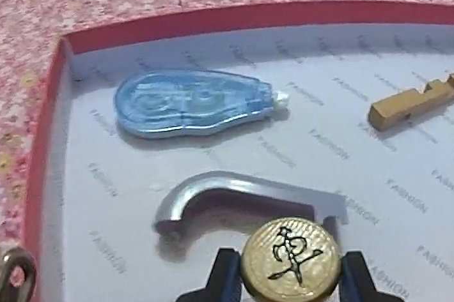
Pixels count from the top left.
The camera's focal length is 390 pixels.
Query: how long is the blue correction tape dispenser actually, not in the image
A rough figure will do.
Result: About 9 cm, I think.
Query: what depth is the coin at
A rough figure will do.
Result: About 12 cm.
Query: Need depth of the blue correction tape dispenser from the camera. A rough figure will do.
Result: Close to 18 cm.
